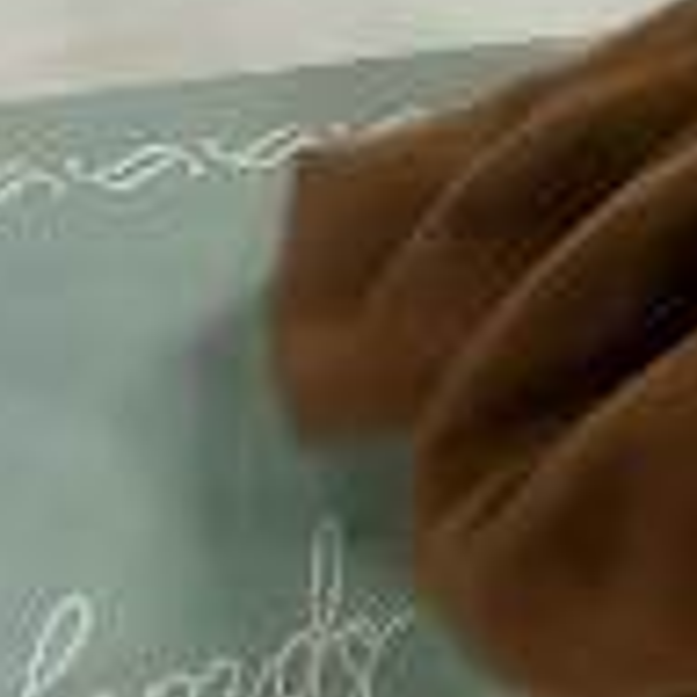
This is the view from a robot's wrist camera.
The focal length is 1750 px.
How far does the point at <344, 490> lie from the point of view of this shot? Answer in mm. roughly 399 millimetres
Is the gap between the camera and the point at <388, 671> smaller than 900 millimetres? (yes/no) yes
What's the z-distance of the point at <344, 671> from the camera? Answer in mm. roughly 388 millimetres
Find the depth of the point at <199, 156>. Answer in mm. roughly 402 millimetres
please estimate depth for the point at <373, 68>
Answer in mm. roughly 429 millimetres
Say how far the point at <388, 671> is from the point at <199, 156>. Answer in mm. roughly 125 millimetres
